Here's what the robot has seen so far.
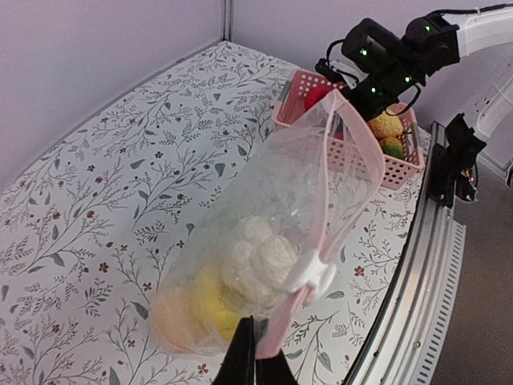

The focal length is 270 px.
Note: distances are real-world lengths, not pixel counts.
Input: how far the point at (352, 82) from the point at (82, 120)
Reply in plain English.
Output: The segment joining the point at (352, 82) and the point at (82, 120) has a length of 591 millimetres.
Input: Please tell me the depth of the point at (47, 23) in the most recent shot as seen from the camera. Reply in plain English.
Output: In camera coordinates, the point at (47, 23) in the most recent shot has a depth of 359 millimetres.
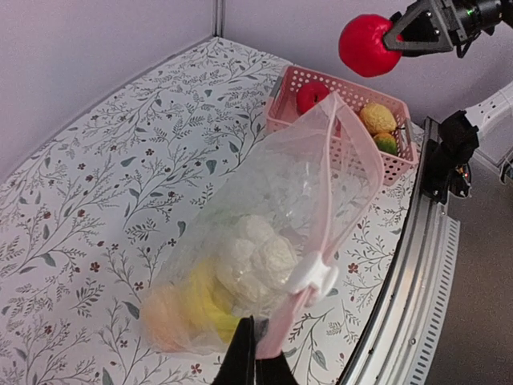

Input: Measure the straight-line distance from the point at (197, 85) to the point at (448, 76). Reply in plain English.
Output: The Euclidean distance from the point at (197, 85) to the point at (448, 76) measures 660 millimetres.
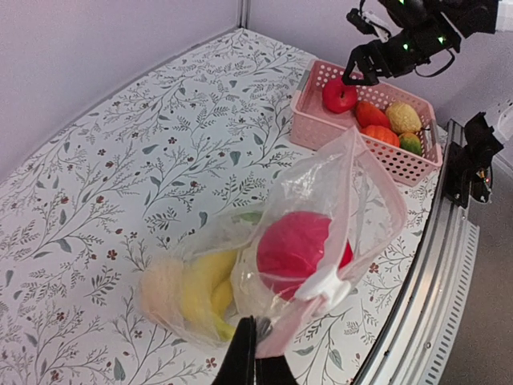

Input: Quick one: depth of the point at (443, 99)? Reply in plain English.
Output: The point at (443, 99) has a depth from the camera of 609 millimetres.
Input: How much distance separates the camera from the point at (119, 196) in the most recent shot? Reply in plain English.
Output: The depth at the point at (119, 196) in the most recent shot is 418 millimetres.
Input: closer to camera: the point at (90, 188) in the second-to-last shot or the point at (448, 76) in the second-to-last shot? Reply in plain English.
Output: Between the point at (90, 188) in the second-to-last shot and the point at (448, 76) in the second-to-last shot, the one closer to the camera is the point at (90, 188) in the second-to-last shot.
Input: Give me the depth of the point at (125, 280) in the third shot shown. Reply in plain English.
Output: The camera sees the point at (125, 280) in the third shot shown at a depth of 344 millimetres.
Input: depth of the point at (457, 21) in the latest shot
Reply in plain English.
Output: The z-distance from the camera to the point at (457, 21) in the latest shot is 247 millimetres.
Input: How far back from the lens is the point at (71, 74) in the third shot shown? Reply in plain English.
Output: The point at (71, 74) in the third shot shown is at a depth of 459 millimetres.
